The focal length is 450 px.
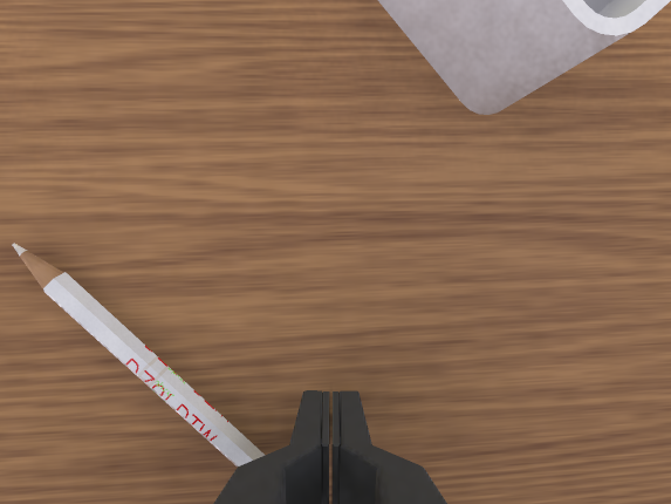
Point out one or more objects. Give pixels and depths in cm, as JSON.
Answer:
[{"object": "pencil", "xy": [141, 360], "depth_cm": 12.4}]

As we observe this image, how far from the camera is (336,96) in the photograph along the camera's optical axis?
132mm

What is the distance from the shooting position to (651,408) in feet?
0.47

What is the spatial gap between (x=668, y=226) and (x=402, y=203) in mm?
85

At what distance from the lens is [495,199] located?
0.451 ft

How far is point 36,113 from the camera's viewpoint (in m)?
0.13

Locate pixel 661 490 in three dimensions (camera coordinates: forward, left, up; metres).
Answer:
(0.146, -0.104, -0.076)

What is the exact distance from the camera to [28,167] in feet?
0.41

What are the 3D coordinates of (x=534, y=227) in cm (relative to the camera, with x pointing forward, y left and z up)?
(13.9, -6.1, 0.7)

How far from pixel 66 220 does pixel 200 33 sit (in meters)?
0.07

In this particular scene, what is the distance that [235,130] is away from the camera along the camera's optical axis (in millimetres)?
130

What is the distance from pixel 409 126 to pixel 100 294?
102mm

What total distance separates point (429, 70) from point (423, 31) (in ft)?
0.04

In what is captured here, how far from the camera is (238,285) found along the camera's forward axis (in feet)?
0.43

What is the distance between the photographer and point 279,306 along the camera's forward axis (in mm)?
134
